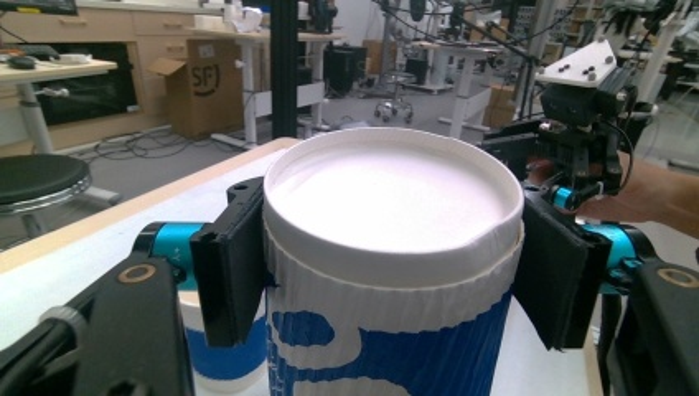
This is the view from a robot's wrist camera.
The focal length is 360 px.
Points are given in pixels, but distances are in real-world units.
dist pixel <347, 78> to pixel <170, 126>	225 cm
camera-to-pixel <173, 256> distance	8 cm
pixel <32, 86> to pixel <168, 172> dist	71 cm
